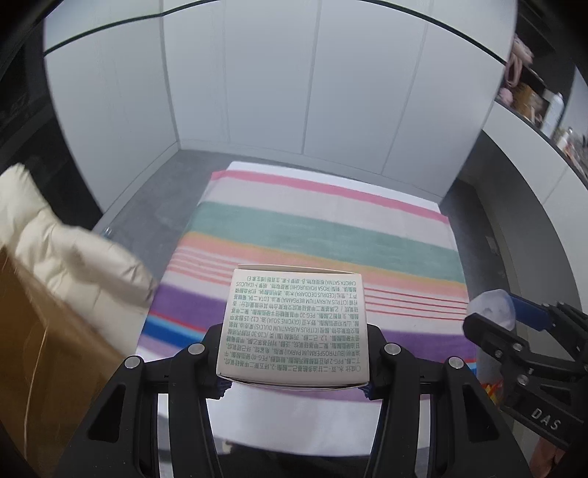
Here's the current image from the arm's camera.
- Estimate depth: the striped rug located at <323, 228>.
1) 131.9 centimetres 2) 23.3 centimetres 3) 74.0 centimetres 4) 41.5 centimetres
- 4
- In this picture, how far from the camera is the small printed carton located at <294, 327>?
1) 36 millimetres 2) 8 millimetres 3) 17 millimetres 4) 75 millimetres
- 4
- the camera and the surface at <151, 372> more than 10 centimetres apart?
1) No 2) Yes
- 1
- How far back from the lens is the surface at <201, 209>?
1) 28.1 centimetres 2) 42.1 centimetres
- 2
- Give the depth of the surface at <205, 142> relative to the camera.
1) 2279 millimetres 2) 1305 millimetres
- 2
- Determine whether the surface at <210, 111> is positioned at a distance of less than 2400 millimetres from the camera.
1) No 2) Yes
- 2
